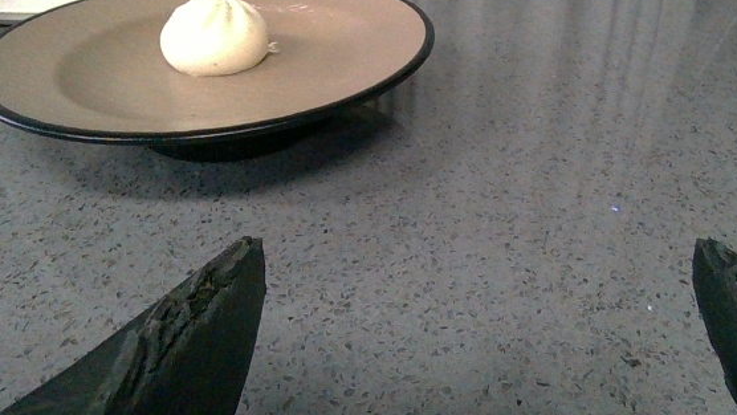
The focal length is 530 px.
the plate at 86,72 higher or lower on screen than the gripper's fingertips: higher
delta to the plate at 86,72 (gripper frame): 18 cm left, 4 cm down and 17 cm forward
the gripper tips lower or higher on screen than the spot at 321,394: higher
